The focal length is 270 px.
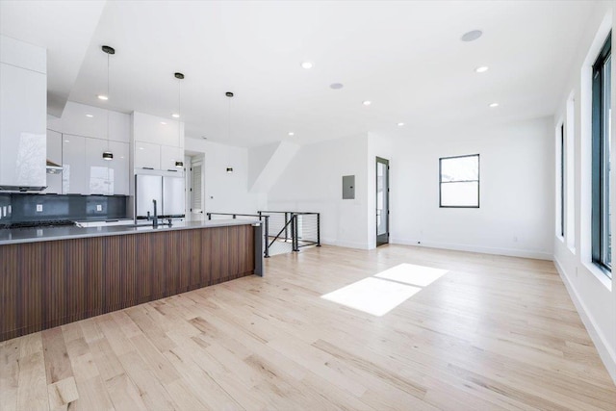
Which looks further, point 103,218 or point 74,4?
point 103,218

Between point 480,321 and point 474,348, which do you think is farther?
point 480,321

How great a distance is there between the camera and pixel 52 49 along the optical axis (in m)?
2.78

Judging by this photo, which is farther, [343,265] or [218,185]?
[218,185]

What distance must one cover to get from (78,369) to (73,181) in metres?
3.83

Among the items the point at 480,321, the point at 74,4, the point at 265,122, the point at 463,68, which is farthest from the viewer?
the point at 265,122

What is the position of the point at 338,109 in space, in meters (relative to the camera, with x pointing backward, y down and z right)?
(-4.92, -1.78, 0.56)

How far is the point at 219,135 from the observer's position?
22.3ft

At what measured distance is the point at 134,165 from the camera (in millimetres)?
4977

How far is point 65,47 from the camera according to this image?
9.00ft

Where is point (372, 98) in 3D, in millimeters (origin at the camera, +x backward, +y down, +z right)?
(-4406, -1771, 1061)

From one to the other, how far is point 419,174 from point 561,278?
3.61m

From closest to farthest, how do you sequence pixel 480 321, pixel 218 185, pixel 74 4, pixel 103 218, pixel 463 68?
pixel 74 4 → pixel 480 321 → pixel 463 68 → pixel 103 218 → pixel 218 185

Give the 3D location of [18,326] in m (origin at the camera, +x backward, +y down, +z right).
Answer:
(-2.32, 1.06, -2.52)

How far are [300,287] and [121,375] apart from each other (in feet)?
7.27

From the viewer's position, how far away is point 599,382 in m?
1.74

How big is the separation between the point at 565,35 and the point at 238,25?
331cm

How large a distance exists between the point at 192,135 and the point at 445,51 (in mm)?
5863

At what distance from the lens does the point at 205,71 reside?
3.47 metres

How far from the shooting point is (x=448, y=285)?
375 centimetres

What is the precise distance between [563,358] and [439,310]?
1026 mm

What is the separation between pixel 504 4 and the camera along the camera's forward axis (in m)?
2.30

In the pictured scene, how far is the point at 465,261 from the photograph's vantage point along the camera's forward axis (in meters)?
5.20
